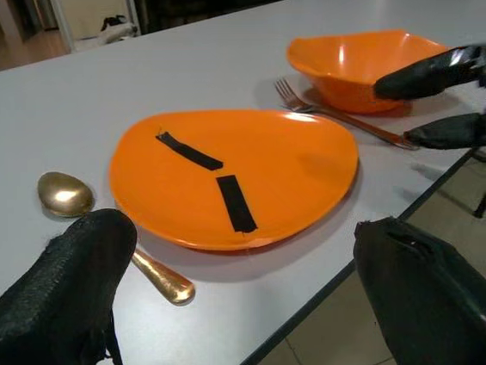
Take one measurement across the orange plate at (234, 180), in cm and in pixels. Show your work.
Physical size ≈ 20.5 cm
Opposite edges: (110, 180), (352, 180)
Size in the image = 352 − 110 = 242 px
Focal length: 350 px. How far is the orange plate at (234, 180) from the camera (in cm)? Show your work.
Distance = focal length × physical size ÷ size in the image = 350 × 20.5 ÷ 242 = 29.6 cm
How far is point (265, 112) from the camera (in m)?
0.395
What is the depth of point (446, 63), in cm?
22.9
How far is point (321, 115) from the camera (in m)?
0.405
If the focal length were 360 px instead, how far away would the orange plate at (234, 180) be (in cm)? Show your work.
Distance = focal length × physical size ÷ size in the image = 360 × 20.5 ÷ 242 = 30.5 cm
